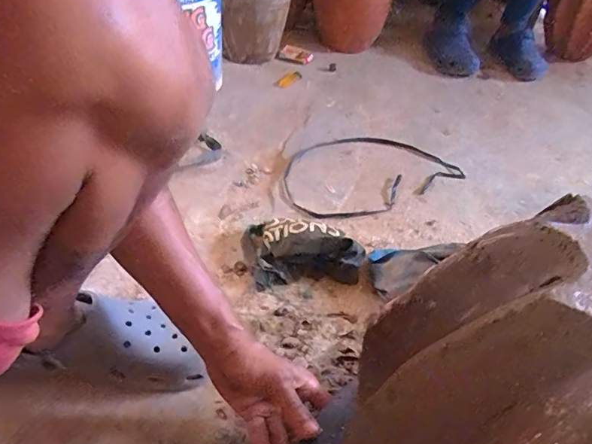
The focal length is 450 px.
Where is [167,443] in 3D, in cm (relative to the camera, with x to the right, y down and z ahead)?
(-14.2, 24.4, 48.5)

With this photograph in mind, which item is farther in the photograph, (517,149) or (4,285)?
(517,149)

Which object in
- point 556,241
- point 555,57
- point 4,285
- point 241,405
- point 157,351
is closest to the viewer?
point 556,241

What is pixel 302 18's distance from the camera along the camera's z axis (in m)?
1.480

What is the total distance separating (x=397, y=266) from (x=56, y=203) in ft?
1.544

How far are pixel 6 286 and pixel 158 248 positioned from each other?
0.478 ft

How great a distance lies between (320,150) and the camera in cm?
98.0

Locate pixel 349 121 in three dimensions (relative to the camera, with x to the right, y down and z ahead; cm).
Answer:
(12.6, -23.2, 106.6)

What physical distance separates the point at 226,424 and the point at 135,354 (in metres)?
0.131

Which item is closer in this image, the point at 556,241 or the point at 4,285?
the point at 556,241

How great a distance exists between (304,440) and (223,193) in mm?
529

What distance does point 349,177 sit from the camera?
90.6 cm

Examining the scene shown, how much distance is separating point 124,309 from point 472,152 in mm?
810

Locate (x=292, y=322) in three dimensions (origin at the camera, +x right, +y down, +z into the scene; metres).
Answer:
(-0.005, 0.139, 0.611)

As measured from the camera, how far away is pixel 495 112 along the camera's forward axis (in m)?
1.187

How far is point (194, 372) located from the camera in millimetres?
508

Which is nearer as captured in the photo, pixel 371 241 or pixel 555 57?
pixel 371 241

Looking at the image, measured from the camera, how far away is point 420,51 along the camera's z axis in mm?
1522

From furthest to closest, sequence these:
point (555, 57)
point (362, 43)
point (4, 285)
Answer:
point (555, 57) → point (362, 43) → point (4, 285)

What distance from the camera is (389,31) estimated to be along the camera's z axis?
65.08 inches

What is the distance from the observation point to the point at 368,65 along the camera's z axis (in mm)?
1327

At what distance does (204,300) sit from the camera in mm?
446

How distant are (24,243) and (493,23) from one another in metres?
1.741
